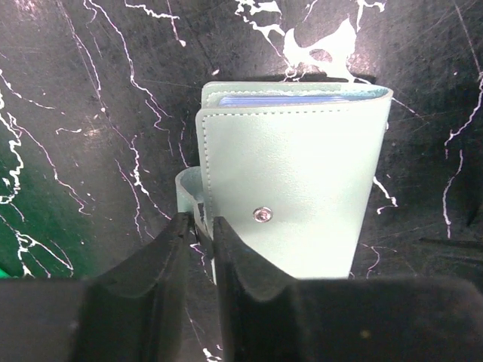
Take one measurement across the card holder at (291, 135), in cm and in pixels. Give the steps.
Actual size ~ 7.9 cm
Edges: (198, 147), (370, 189)
Size in pixels = sqrt((370 - 198)**2 + (189 - 147)**2) = 177 px
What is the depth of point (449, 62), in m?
0.13
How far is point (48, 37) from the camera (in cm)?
13.5
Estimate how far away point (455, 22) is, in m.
0.12
